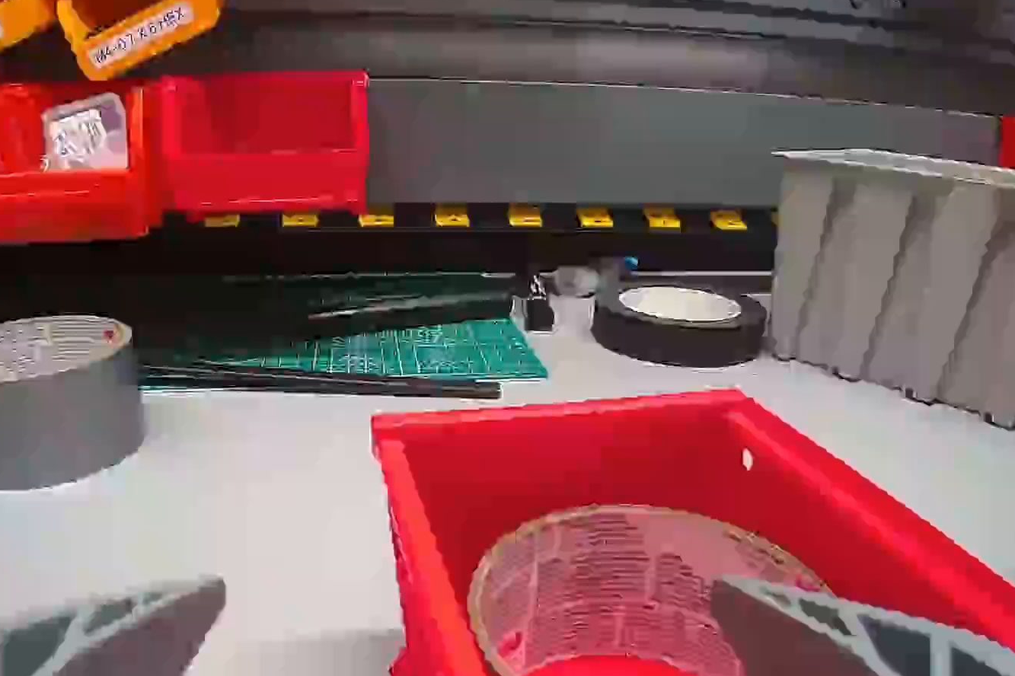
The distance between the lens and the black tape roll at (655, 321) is 442 mm.
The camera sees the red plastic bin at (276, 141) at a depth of 480 mm.
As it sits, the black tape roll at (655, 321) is 25 mm tall.
